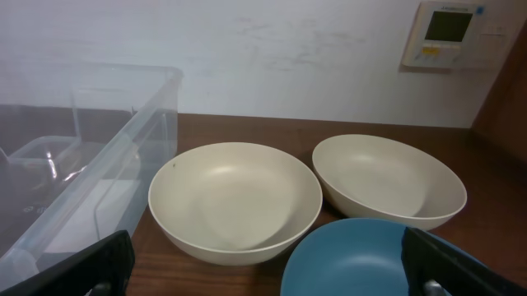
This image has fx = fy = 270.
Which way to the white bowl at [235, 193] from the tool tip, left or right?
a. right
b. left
b
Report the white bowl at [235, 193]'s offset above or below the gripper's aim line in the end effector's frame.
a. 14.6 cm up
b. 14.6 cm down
b
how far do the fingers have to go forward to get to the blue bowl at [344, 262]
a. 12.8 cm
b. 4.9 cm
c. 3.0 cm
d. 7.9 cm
a
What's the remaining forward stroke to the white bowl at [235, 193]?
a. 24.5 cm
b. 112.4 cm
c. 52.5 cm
a
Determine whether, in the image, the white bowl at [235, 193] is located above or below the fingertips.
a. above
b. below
a
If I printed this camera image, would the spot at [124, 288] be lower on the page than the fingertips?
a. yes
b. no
a
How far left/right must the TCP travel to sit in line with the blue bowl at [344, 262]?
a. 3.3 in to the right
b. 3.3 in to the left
a
